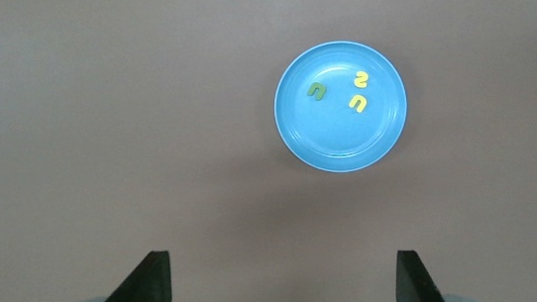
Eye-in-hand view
Tell me whether the blue plate near (316,140) is left or right of the end effector.

Right

What distance is the blue plate near (316,140) from the camera at?

~598mm

